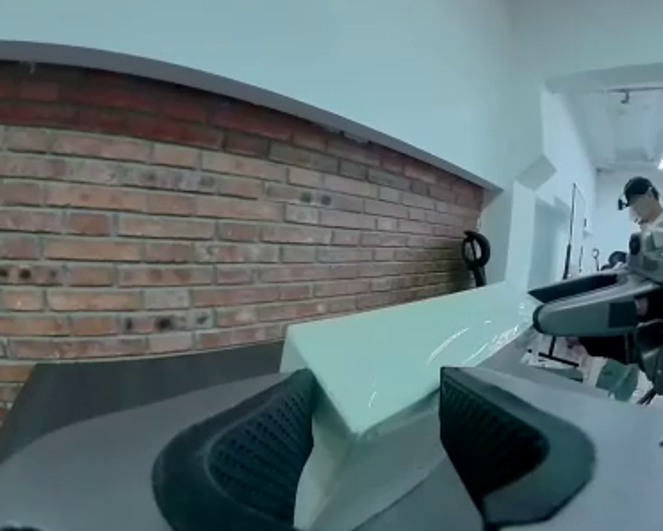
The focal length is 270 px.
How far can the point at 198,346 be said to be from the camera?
2.341 ft

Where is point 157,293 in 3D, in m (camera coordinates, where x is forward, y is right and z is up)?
(0.640, -0.439, -0.075)

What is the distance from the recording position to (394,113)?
0.773 m

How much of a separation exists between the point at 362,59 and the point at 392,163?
16.20 inches

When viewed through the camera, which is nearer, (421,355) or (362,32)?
(421,355)

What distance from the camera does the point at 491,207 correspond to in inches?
53.60

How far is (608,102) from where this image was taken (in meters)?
1.947

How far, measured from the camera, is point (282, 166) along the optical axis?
75.7 centimetres

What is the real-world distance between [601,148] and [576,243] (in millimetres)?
3244

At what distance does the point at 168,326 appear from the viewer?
66.4 cm

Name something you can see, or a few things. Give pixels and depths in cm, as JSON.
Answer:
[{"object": "box", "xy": [410, 344], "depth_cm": 11.4}]

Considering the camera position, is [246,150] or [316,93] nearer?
[316,93]

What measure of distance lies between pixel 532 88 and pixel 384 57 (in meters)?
1.092

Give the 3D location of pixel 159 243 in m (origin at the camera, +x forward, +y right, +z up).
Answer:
(0.624, -0.426, 0.047)

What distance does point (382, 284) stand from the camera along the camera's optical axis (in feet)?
3.455

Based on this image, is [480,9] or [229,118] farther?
[480,9]

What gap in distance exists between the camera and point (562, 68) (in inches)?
37.89

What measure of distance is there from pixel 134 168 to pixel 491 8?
1.995 metres
